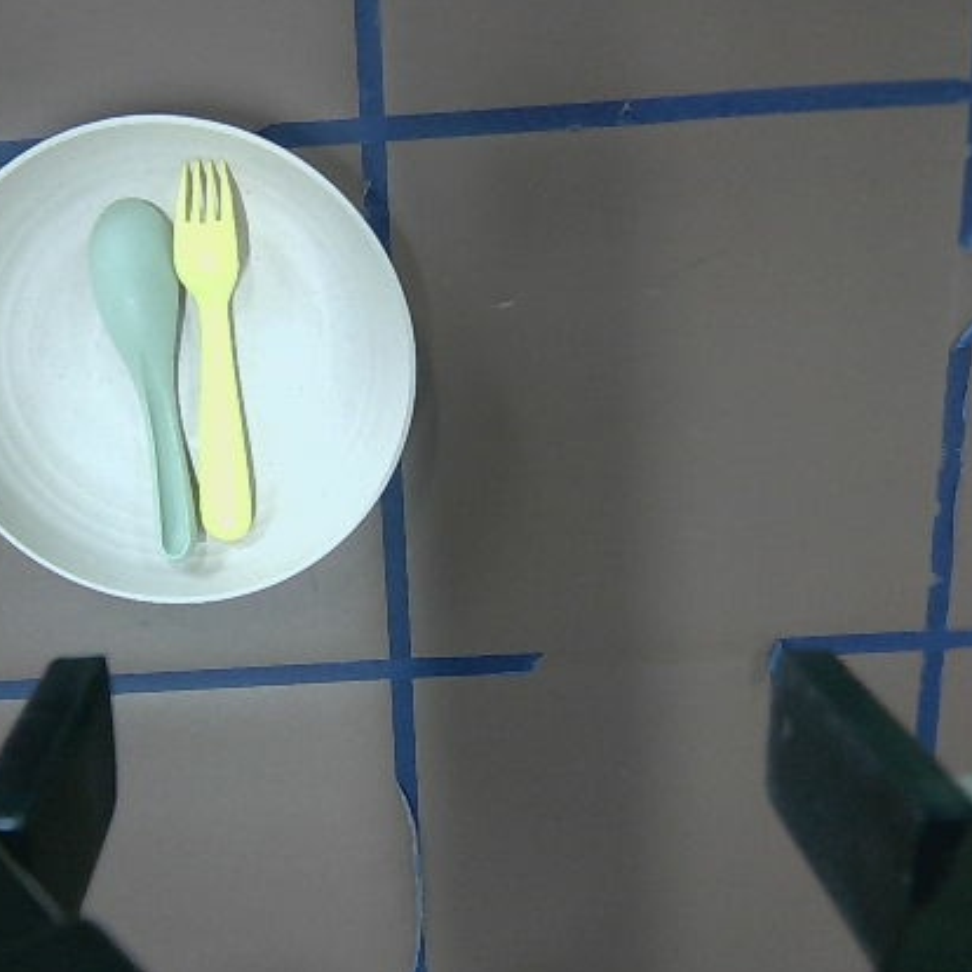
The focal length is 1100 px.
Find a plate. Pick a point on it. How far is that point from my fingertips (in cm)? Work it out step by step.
Where the fingertips would meet: at (438, 684), depth ≈ 15.9 cm
Plate: at (36, 376), depth ≈ 46.0 cm
Forward = object depth − fingertip depth = 46.0 − 15.9 = 30.1 cm
Right of the fingertips ≈ -14.7 cm
Down from the fingertips ≈ -5.6 cm
Total distance = √(forward² + right² + down²) = √(30.1² + (-14.7)² + (-5.6)²) = 34.0 cm
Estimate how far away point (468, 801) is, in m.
0.51
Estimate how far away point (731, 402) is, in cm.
46.1
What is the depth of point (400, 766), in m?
0.51
